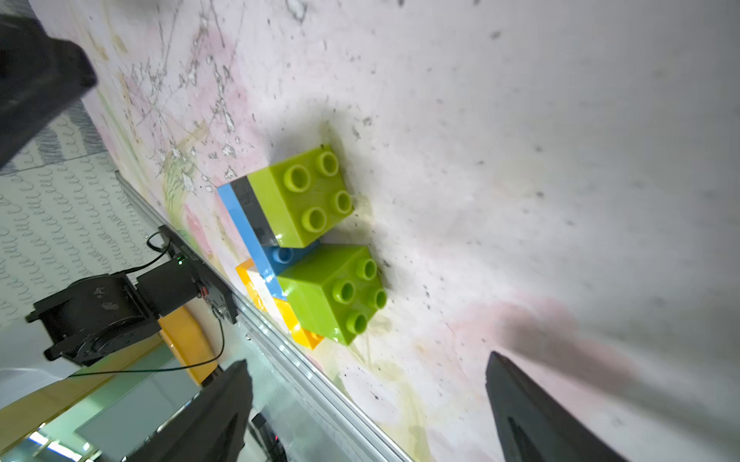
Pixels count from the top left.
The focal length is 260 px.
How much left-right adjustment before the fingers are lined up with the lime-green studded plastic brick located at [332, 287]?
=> left: 0.6 inches
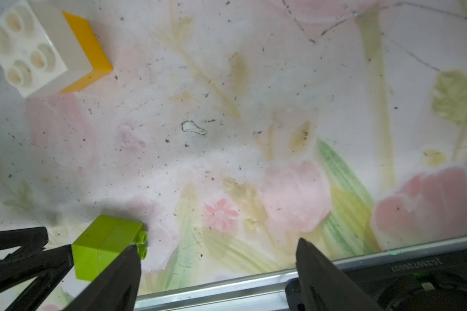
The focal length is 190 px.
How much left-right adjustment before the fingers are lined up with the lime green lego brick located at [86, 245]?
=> left: 3.8 inches
